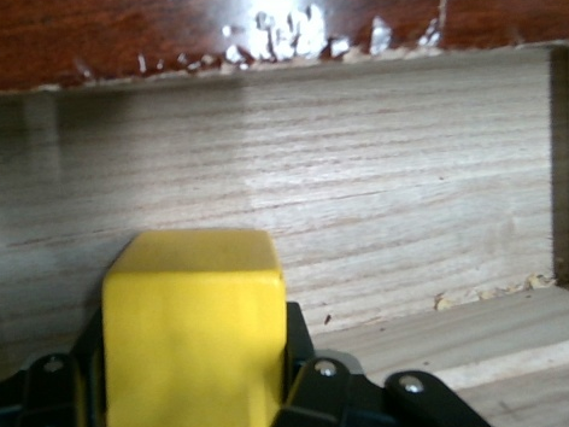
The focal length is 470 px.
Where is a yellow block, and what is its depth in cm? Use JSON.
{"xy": [192, 297], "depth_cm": 12.5}
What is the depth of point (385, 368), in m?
0.160
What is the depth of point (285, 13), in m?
0.087
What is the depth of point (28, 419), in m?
0.091
